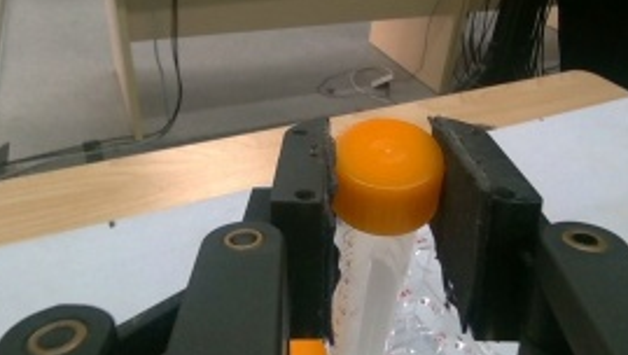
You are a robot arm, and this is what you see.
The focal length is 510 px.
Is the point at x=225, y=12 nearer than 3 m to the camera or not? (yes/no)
yes
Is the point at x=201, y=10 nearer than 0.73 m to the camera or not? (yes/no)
no
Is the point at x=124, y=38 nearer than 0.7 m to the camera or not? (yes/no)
no
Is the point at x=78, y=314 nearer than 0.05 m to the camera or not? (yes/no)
no
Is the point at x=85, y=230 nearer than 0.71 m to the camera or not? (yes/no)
yes
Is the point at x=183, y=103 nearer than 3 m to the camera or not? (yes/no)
yes
